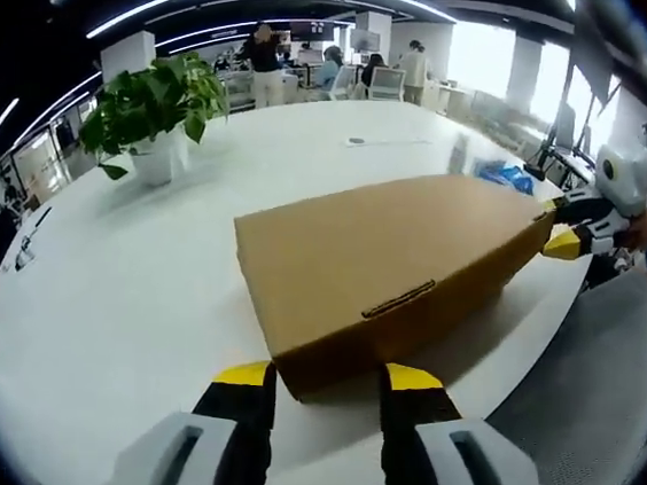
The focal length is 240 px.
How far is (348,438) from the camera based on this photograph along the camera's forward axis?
151 mm

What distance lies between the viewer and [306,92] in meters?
2.466

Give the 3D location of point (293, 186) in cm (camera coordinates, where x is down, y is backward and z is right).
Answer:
(-10.1, -42.4, -5.5)

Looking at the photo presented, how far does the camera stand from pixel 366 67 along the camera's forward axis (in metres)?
2.600

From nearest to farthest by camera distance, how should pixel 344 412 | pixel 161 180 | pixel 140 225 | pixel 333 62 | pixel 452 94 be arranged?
pixel 344 412
pixel 140 225
pixel 161 180
pixel 333 62
pixel 452 94

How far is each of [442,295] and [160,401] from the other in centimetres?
26.2

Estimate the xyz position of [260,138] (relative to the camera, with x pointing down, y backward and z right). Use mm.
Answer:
(-296, -624, -177)

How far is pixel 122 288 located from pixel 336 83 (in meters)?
2.753

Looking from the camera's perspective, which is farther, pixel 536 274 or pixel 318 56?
pixel 318 56

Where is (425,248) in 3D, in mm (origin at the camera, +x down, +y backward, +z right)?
(3, -129, 58)

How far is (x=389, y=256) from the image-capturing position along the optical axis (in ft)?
0.414

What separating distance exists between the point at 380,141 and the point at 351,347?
61.9 centimetres

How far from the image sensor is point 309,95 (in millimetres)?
2470

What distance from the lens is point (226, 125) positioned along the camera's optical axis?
0.757 m

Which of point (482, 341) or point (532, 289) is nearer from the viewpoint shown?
point (482, 341)

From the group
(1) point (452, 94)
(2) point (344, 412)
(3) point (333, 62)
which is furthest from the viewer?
(1) point (452, 94)

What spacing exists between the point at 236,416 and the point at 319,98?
9.544 feet

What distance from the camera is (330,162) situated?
1.636 ft

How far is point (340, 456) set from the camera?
0.139m

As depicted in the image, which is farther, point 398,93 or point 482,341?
point 398,93

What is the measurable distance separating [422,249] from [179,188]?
19.34 inches

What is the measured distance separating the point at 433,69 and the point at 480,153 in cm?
461.1

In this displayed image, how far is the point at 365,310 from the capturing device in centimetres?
9.8
